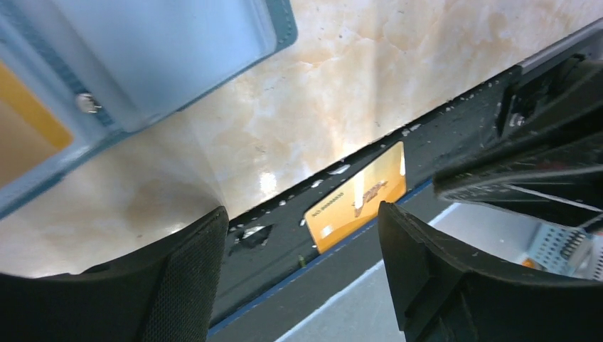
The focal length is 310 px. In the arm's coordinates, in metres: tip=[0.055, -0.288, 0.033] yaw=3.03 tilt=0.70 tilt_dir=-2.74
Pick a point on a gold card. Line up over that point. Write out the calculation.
Gold card: at (346, 209)
Where the gripper would land: (279, 187)
Offset right in the picture ≈ 0.050 m
Offset up in the picture ≈ -0.036 m
Picture right, in the arm's axes = (cos(yaw), sin(yaw)) = (cos(3.03), sin(3.03)) = (-0.994, 0.111)
Picture up, in the arm's axes = (-sin(yaw), cos(yaw)) = (-0.111, -0.994)
Move = offset right * picture right + offset up * picture up = 0.050 * (-0.994, 0.111) + (-0.036) * (-0.111, -0.994) = (-0.046, 0.041) m
Target = tip + move = (0.055, -0.288) + (-0.046, 0.041) = (0.009, -0.247) m
Distance to move = sqrt((-0.046)^2 + 0.041^2) = 0.062 m
Lined up before the move (within 0.02 m)? 0.062 >= 0.02, so no
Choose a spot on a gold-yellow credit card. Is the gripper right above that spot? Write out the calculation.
Gold-yellow credit card: at (34, 135)
Where the gripper would land: (279, 187)
Offset right in the picture ≈ -0.085 m
Offset up in the picture ≈ 0.058 m
Picture right, in the arm's axes = (cos(yaw), sin(yaw)) = (cos(3.03), sin(3.03)) = (-0.994, 0.111)
Picture up, in the arm's axes = (-sin(yaw), cos(yaw)) = (-0.111, -0.994)
Move = offset right * picture right + offset up * picture up = -0.085 * (-0.994, 0.111) + 0.058 * (-0.111, -0.994) = (0.078, -0.067) m
Target = tip + move = (0.055, -0.288) + (0.078, -0.067) = (0.133, -0.355) m
Distance to move = sqrt(0.078^2 + (-0.067)^2) = 0.103 m
Lined up (within 0.02 m)? 0.103 >= 0.02, so no
